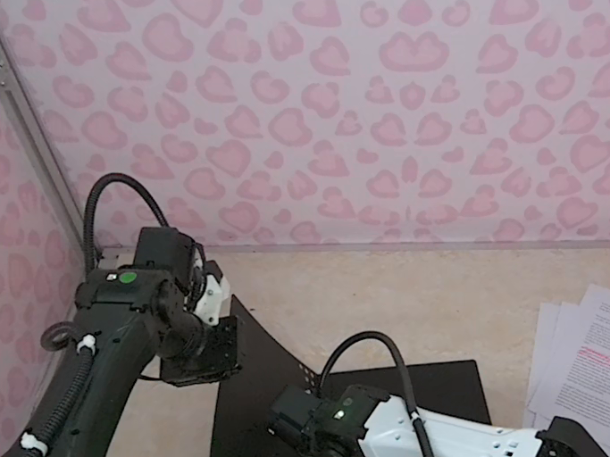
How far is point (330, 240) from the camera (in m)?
1.251
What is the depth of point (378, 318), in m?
1.124
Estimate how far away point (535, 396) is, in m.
1.029
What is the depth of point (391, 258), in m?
1.221
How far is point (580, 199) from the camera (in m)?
1.194
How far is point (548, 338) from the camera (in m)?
1.103
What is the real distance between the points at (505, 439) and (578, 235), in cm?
75.7
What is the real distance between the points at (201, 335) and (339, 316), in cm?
43.0
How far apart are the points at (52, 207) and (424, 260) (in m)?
0.651
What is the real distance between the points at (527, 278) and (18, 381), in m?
0.862
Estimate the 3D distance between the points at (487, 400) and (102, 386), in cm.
64.1
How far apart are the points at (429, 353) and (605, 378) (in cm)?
28.0
